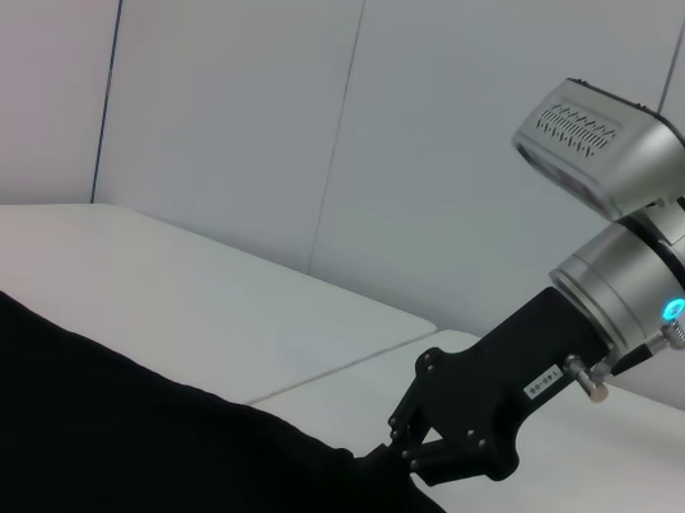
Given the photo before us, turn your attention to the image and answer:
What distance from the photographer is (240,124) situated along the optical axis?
3.519 ft

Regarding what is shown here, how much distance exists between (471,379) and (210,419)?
0.213 metres

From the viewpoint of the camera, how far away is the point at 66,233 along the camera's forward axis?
0.956 meters

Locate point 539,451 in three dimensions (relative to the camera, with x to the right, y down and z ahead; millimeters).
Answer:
(162, 161, 644)

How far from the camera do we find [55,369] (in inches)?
22.82

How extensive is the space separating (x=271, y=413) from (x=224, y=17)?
0.650 meters

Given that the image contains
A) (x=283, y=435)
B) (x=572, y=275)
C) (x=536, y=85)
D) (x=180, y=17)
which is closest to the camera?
(x=572, y=275)

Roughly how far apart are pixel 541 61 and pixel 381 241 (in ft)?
0.957

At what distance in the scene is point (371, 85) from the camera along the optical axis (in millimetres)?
983

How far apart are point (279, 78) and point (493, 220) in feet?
1.141

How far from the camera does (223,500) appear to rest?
46.0cm

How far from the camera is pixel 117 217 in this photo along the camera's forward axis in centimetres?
110.1

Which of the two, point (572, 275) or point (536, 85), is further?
point (536, 85)

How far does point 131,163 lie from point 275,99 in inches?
10.13

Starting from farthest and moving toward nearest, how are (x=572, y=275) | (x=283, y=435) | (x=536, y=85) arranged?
(x=536, y=85) > (x=283, y=435) > (x=572, y=275)

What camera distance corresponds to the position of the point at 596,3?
856 millimetres

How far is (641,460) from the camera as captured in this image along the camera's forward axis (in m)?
0.672

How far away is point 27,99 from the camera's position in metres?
1.019

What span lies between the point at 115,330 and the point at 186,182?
0.458 metres

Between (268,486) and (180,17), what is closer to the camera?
(268,486)

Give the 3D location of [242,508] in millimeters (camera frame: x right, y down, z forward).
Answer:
(-58, 147, 456)

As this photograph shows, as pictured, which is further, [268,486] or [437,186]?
[437,186]

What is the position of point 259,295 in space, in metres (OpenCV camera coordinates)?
(-0.096, 0.045, 0.892)
